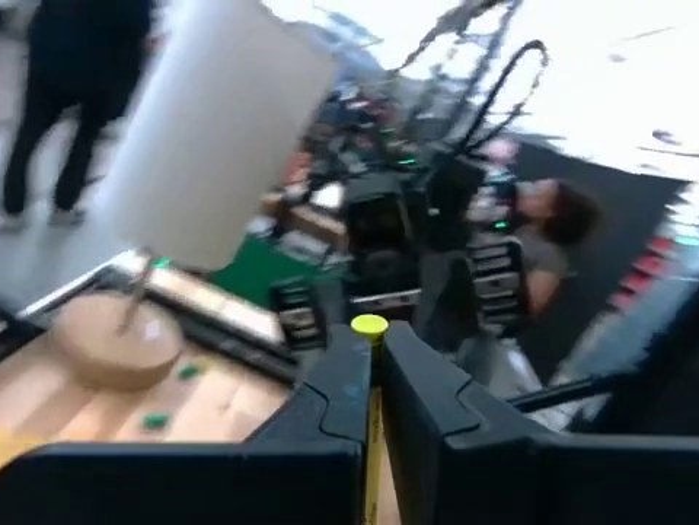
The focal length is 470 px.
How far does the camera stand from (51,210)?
2.648 m

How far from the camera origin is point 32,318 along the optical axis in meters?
0.507

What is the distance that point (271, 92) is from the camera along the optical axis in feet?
1.372

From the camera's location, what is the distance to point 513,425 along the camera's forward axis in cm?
6.3

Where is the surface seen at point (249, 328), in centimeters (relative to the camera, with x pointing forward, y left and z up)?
(73.4, 15.8, -10.4)

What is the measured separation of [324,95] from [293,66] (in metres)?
0.058

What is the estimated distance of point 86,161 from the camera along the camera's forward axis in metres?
2.436

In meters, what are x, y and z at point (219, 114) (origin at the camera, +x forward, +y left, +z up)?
(0.414, 0.116, 0.131)

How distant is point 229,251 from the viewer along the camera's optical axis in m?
0.500

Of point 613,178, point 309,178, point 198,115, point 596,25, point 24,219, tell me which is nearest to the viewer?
point 198,115

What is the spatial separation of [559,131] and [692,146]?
1108 millimetres

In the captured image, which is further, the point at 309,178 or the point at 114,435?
the point at 309,178

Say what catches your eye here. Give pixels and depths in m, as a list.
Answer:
- yellow crayon (369, 328): 0.102 m

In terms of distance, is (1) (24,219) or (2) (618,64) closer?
(1) (24,219)

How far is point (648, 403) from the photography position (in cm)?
64.2

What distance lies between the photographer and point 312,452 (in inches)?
1.37

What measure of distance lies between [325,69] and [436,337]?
27.9 cm

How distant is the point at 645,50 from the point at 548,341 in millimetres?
2760
